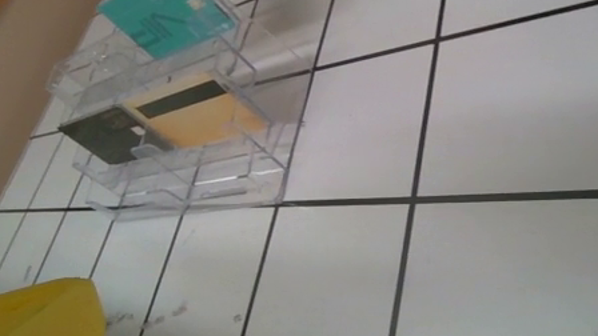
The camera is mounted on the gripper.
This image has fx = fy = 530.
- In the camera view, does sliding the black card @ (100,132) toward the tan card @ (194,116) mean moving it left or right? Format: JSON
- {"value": "right"}
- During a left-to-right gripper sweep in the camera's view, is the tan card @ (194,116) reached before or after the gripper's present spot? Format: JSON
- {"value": "before"}
